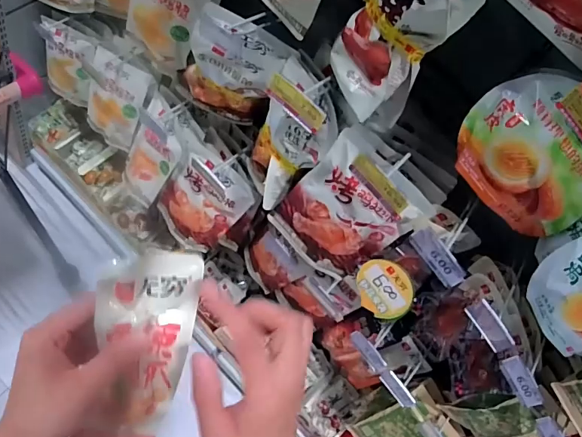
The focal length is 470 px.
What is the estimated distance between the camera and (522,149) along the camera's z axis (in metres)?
0.513

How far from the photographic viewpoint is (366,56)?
558mm

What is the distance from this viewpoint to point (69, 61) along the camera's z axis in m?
1.020

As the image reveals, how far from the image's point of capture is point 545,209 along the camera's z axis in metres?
0.528

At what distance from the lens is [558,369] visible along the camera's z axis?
653 millimetres

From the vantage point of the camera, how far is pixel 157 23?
2.673 feet

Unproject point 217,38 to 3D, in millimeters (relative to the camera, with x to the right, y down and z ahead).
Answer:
(-93, -278, 674)

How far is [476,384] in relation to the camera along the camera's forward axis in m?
0.741

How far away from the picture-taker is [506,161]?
52.8 cm

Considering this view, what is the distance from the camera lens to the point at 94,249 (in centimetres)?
135.8
